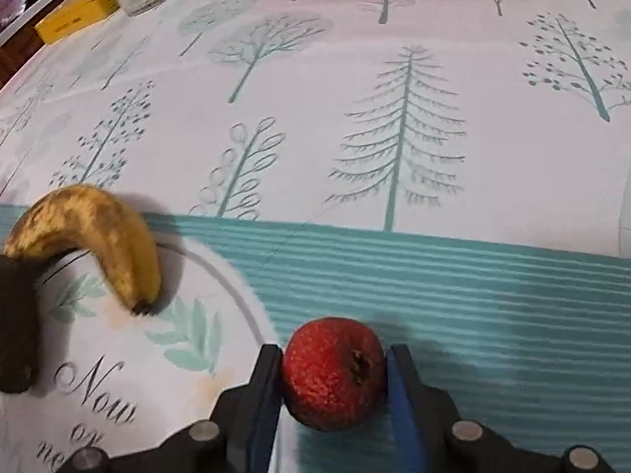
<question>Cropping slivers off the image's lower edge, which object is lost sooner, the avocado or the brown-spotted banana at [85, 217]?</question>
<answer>The avocado.</answer>
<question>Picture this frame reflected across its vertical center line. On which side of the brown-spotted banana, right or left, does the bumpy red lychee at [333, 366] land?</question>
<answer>Left.</answer>
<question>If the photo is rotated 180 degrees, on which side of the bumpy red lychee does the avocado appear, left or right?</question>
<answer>Right.</answer>
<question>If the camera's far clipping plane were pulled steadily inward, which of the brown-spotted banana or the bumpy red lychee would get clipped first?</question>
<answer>The brown-spotted banana.</answer>
